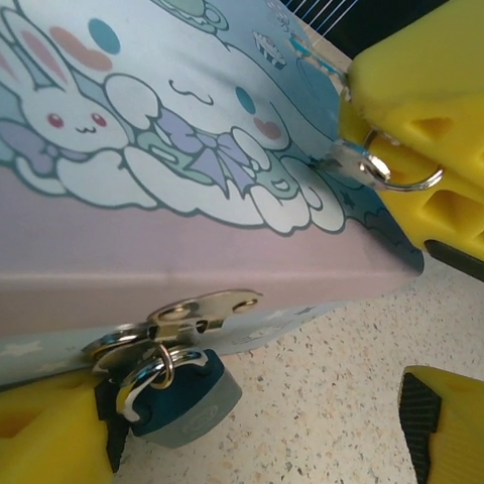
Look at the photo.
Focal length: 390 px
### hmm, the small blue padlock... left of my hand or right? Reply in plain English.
Measured against the claw, the small blue padlock lies left.

